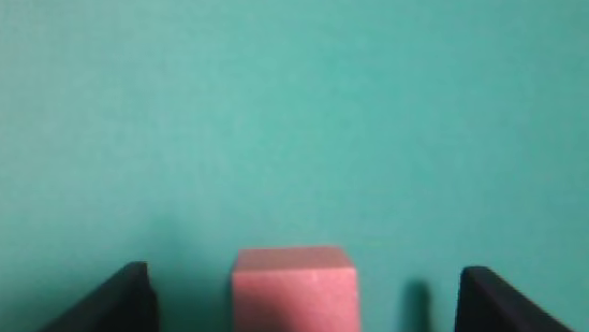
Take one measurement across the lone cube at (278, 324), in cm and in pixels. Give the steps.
Physical size ~ 3.0 cm
Opposite edges: (234, 327), (359, 320)
Size in pixels = sqrt((359 - 234)**2 + (327 - 320)**2) = 125 px
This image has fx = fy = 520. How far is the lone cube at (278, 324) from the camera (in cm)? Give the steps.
Depth = focal length * physical size / size in pixels = 520 * 3.0 / 125 = 12.5 cm
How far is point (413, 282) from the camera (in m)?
0.154
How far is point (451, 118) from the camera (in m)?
0.156
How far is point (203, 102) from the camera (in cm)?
15.1
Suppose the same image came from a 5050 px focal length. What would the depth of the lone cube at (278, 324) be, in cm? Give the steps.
Depth = focal length * physical size / size in pixels = 5050 * 3.0 / 125 = 121.2 cm
